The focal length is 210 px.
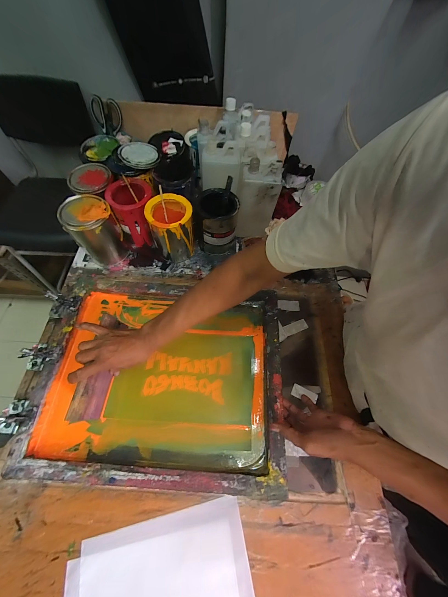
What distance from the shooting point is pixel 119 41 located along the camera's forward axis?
0.54 meters

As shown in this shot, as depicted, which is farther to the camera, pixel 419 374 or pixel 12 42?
pixel 12 42

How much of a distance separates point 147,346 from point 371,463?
1.297 feet

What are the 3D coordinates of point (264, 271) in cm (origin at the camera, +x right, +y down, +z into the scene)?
(6.5, -4.4, 34.1)

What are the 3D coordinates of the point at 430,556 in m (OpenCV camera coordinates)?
(0.574, 0.718, 0.593)

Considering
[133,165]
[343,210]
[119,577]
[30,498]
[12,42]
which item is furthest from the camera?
[12,42]

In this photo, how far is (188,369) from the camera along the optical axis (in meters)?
0.48

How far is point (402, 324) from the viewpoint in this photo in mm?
243

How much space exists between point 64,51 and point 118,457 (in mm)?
1100

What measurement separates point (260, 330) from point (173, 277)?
0.27m

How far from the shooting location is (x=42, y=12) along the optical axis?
553 mm

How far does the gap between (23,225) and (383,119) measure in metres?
1.40

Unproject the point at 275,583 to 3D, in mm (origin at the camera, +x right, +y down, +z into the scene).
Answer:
(84, 466, 349)

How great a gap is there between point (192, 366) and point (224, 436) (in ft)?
0.51

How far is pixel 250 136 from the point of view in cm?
54.0

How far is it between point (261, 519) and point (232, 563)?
0.08 m

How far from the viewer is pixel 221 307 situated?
0.39 metres

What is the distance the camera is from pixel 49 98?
2.265 ft

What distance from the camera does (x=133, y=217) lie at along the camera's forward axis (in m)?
0.52

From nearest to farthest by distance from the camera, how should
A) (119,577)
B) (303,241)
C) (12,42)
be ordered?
(303,241)
(119,577)
(12,42)

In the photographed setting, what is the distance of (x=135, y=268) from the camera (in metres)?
0.59

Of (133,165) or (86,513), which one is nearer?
(86,513)

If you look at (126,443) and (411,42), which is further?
(411,42)
